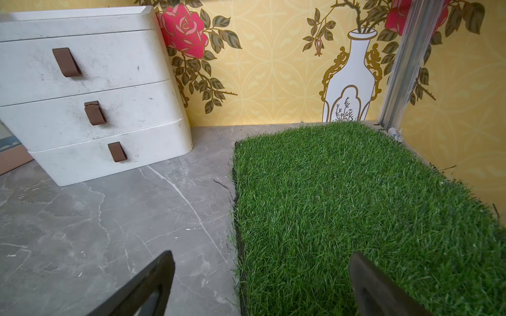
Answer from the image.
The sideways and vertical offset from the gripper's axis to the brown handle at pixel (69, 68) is 0.304 meters to the left and 0.082 meters up.
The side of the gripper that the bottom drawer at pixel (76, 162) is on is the left.
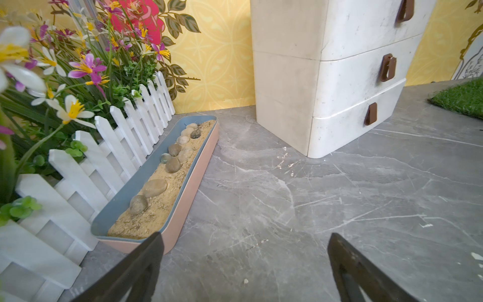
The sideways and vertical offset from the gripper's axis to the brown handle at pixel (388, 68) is 0.235 meters to the right and 0.071 meters up.
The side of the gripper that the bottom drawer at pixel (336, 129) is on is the right.
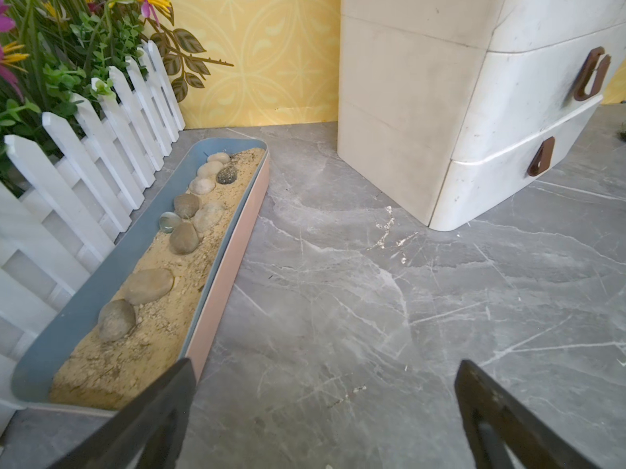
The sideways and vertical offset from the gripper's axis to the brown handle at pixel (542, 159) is 0.236 meters to the right and 0.017 meters up.
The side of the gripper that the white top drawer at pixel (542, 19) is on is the right.
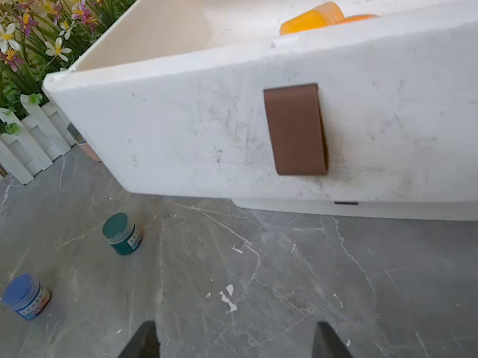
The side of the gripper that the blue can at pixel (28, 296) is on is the left.
